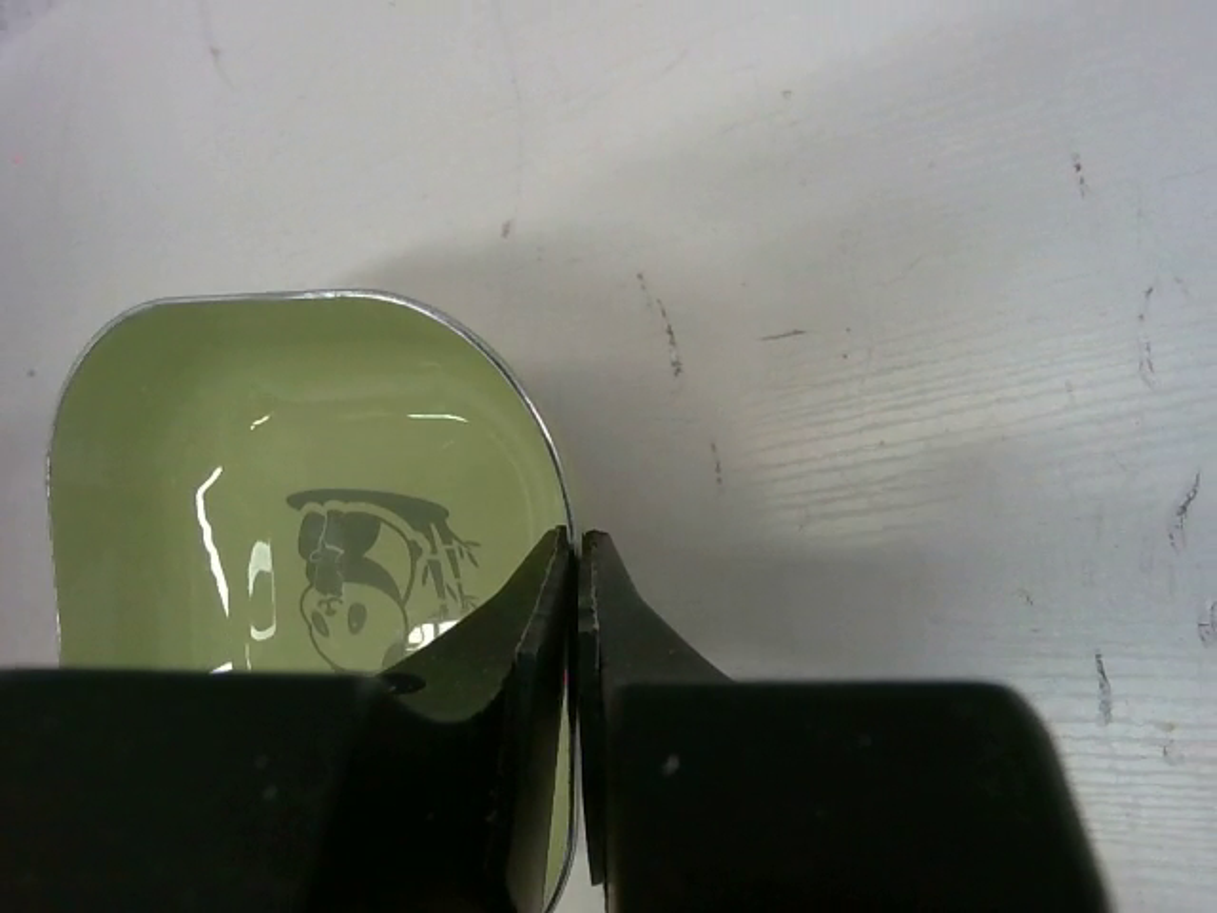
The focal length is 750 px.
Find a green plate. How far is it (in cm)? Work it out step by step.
Position in the image: (286, 495)
Edge pixels: (48, 483), (560, 483)
Size in pixels = 560 - 48 = 512 px
Physical size ≈ 12.3 cm
Distance from the camera = focal length · physical size / size in pixels = 750 · 12.3 / 512 = 18.0 cm
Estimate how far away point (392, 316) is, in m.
0.169
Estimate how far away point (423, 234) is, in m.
0.251
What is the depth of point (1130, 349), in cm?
16.6
